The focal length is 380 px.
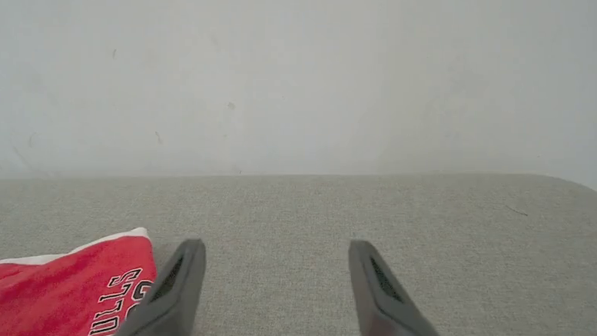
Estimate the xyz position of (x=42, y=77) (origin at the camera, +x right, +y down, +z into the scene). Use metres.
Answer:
(-0.373, -0.132, 0.538)

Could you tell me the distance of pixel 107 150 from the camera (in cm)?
59.5

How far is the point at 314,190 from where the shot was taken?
1.373ft

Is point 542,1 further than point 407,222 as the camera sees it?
Yes

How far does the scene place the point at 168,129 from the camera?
1.863ft

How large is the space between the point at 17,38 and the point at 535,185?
2.247 ft

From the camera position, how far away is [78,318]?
0.237 meters

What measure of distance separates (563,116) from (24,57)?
74.7cm

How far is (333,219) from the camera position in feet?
1.197

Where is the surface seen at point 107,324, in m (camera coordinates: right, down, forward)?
(-0.121, 0.099, 0.224)

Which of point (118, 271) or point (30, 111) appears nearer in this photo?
point (118, 271)

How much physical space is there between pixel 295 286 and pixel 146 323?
22.2 centimetres

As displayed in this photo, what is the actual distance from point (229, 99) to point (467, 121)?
33.0cm

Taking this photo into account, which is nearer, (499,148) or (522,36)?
(522,36)

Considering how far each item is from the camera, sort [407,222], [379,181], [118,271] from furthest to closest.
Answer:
[379,181] → [407,222] → [118,271]

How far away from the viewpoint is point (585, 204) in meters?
0.398

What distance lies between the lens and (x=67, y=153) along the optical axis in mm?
604

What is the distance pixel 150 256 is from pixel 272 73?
316mm

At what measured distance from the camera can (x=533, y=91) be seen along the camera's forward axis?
1.667 ft

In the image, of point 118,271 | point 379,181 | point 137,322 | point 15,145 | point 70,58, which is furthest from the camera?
point 15,145

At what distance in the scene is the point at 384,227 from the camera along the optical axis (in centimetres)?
35.1

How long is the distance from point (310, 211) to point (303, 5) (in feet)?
0.823

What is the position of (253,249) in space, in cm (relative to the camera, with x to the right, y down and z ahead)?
(-3.9, 7.2, 32.4)
